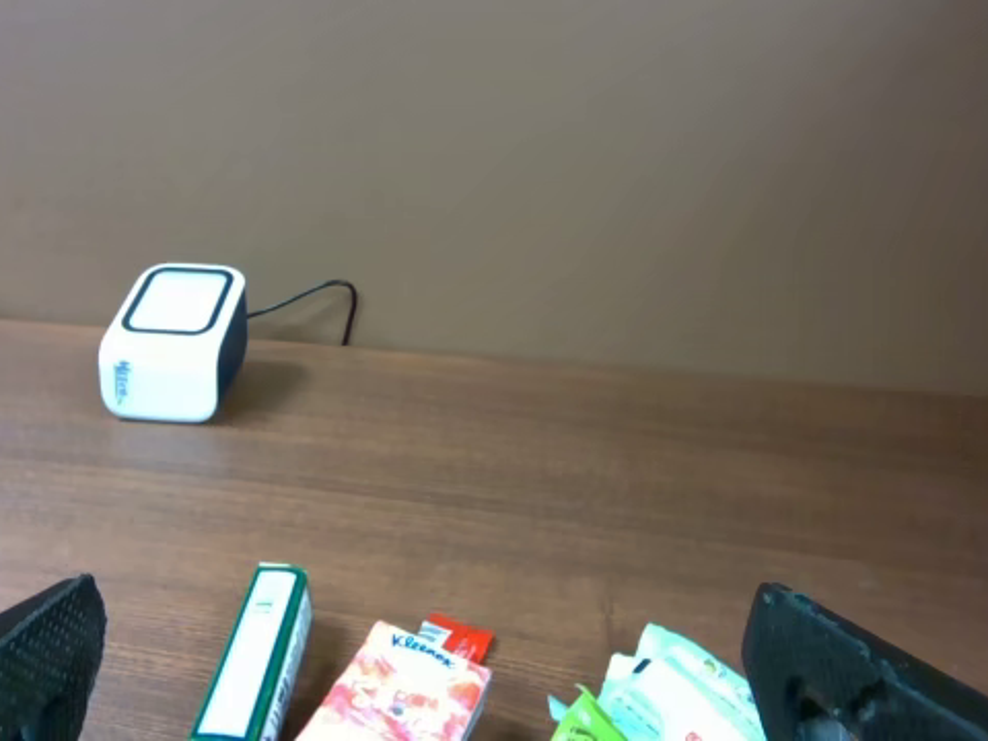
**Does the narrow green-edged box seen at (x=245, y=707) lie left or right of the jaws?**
My answer: left.

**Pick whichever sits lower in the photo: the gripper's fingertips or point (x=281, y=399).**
The gripper's fingertips are lower in the photo.

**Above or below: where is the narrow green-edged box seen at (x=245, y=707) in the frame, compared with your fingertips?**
In the frame, the narrow green-edged box seen at (x=245, y=707) is below the fingertips.

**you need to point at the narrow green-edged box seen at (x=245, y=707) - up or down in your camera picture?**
Down from the camera's view.

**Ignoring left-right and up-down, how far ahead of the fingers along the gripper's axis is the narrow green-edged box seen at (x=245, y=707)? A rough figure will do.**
Estimated 10cm.

